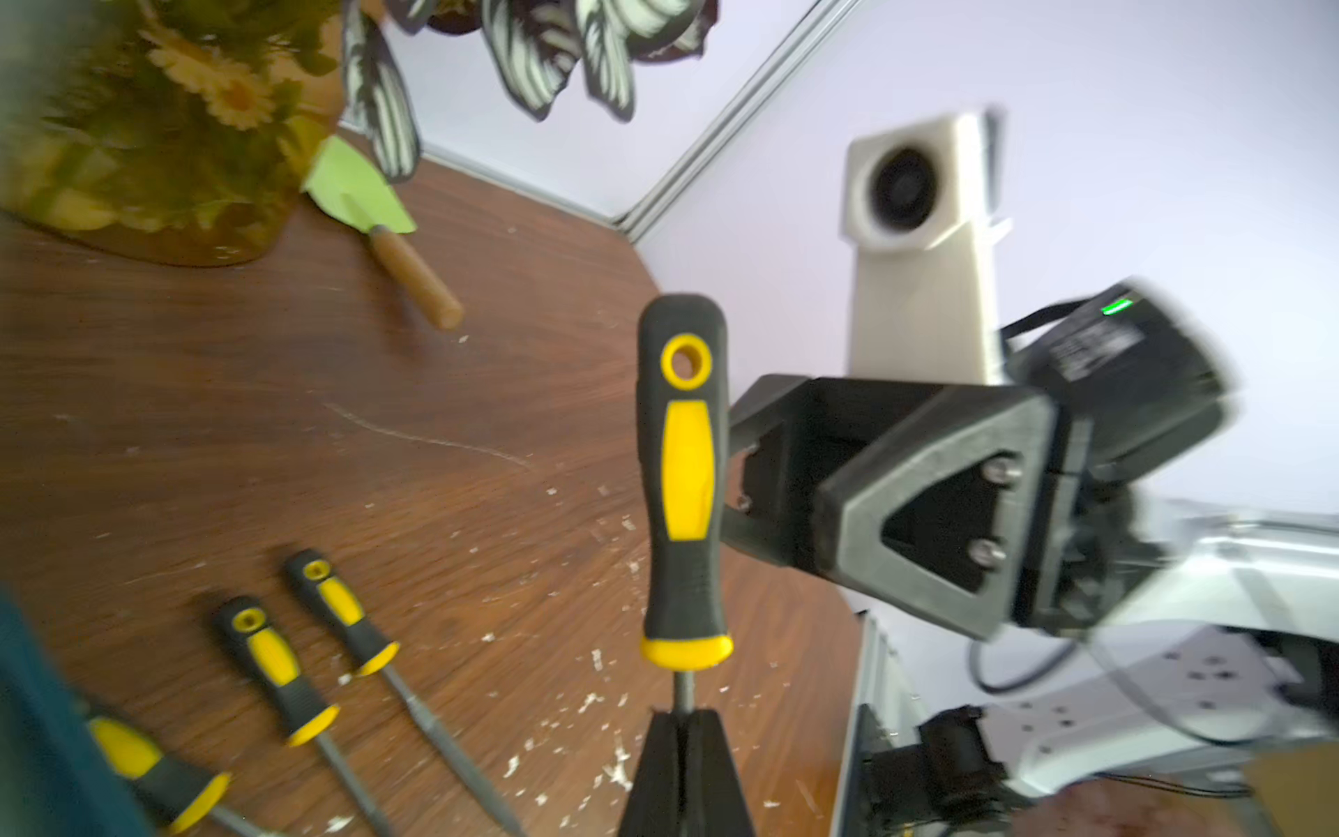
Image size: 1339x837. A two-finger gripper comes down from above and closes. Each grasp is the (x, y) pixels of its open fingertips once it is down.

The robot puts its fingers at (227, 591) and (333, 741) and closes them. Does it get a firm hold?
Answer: Yes

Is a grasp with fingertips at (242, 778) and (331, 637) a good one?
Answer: No

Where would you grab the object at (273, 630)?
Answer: [[211, 589], [324, 762]]

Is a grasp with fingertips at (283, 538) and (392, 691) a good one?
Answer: Yes

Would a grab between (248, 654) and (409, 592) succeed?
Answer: No

